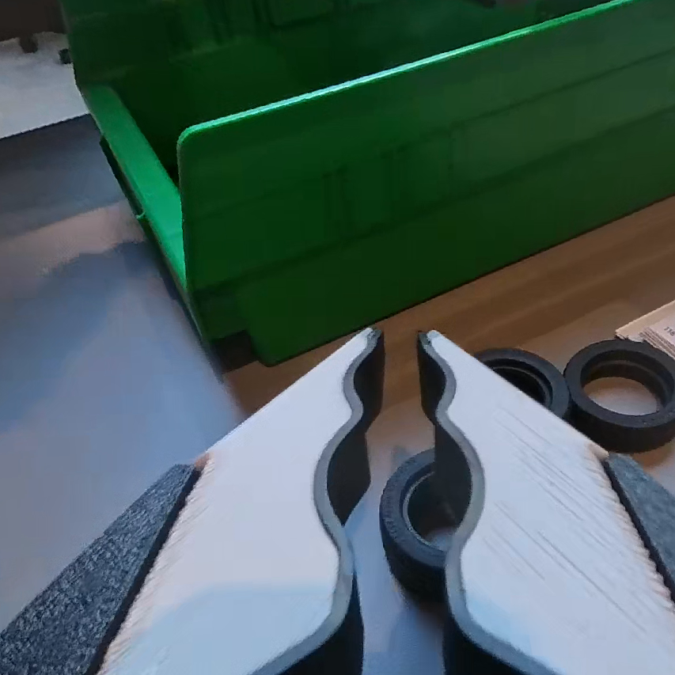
camera depth of point <516, 346> (inches): 9.8
camera depth of point <262, 425> (inches): 4.1
camera depth of point <93, 96> (inches): 13.6
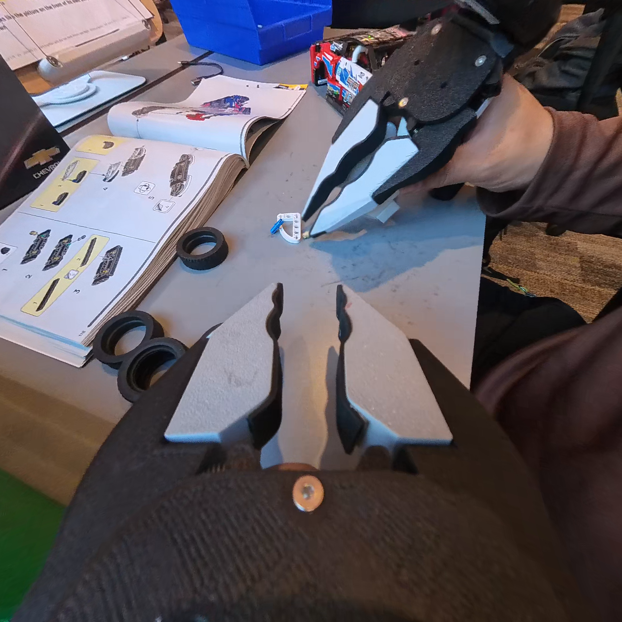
camera depth of point <42, 218> (inches): 10.2
camera depth of point <132, 165> (inches): 11.0
camera depth of point <90, 374> (inches): 7.2
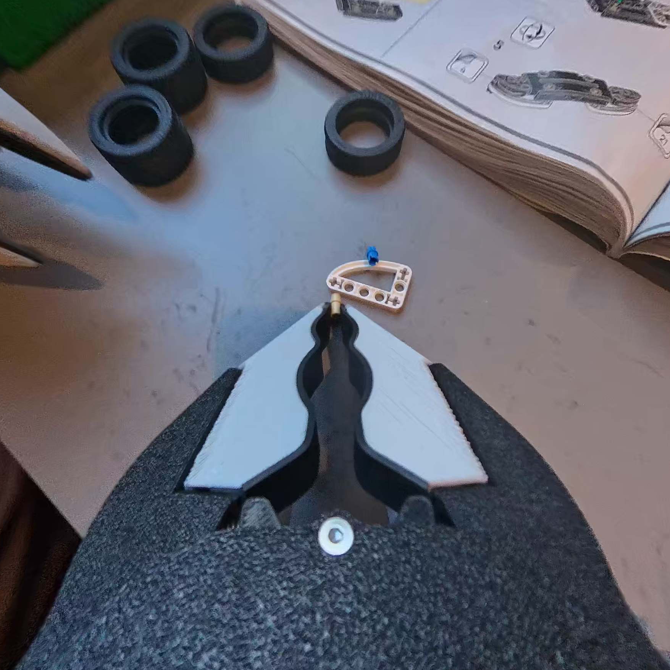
camera depth of point <78, 479> (inches): 5.5
camera depth of point <456, 72> (inches): 6.2
camera depth of point <654, 321> (inches): 5.9
